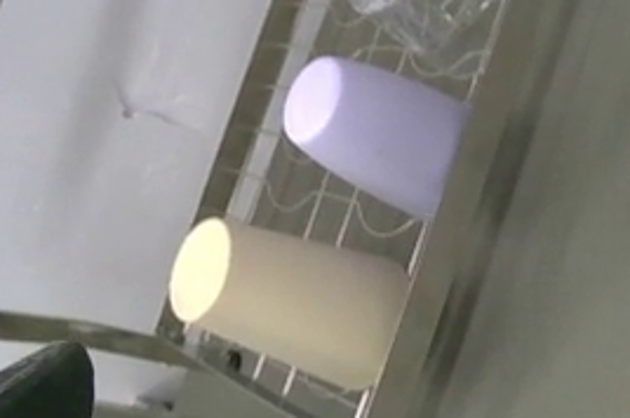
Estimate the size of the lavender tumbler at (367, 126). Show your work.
Actual size ≈ 10.2 cm
Endpoints: (289, 90), (449, 164)
Size in the image = sqrt((449 - 289)^2 + (164 - 90)^2) = 176 px
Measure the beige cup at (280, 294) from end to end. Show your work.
Actual size ≈ 13.2 cm
Endpoints: (177, 260), (394, 332)
Size in the image = sqrt((394 - 177)^2 + (332 - 260)^2) = 229 px
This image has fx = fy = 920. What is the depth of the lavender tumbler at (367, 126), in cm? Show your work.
Distance = focal length * actual size / size in the image = 920 * 10.2 / 176 = 53.3 cm
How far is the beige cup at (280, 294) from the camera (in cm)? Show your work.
Distance = focal length * actual size / size in the image = 920 * 13.2 / 229 = 53.0 cm
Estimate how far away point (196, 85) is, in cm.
86.4
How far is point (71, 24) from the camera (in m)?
0.786
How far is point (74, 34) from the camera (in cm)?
78.9
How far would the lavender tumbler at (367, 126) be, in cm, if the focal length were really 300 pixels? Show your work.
Distance = focal length * actual size / size in the image = 300 * 10.2 / 176 = 17.4 cm
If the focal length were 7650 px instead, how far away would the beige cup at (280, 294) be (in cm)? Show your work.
Distance = focal length * actual size / size in the image = 7650 * 13.2 / 229 = 441.0 cm
